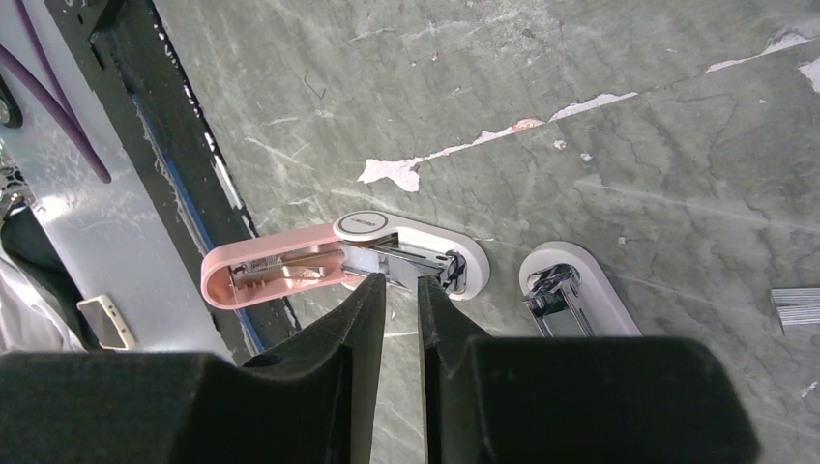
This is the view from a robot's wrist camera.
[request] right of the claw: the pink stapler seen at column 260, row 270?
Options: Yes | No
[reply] No
